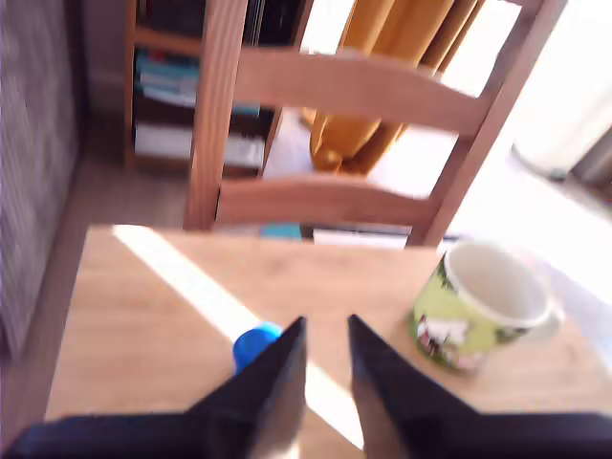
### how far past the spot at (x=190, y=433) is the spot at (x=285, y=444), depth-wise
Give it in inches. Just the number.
1.7

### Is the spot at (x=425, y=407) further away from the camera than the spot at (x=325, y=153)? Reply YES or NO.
NO

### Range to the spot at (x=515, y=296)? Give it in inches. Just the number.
13.3

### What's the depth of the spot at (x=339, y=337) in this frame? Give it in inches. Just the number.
13.3

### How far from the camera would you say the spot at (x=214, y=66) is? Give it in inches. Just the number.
14.0

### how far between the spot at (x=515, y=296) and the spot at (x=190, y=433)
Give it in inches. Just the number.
13.1

